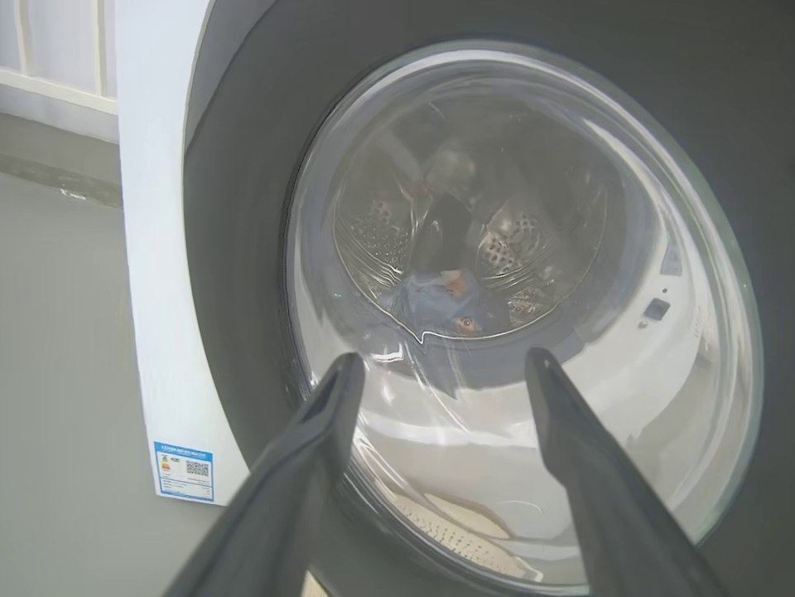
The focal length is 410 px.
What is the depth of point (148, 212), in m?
0.33
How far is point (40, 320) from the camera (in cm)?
67.7
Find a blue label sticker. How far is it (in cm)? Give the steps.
Position in the image: (184, 471)
Endpoints: (155, 467), (214, 477)
Span in the image = √((214 - 155)² + (477 - 467)²) = 60 px
Physical span ≈ 7.3 cm
Distance = focal length × physical span / span in the image = 410 × 7.3 / 60 = 49.9 cm
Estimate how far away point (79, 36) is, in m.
0.82
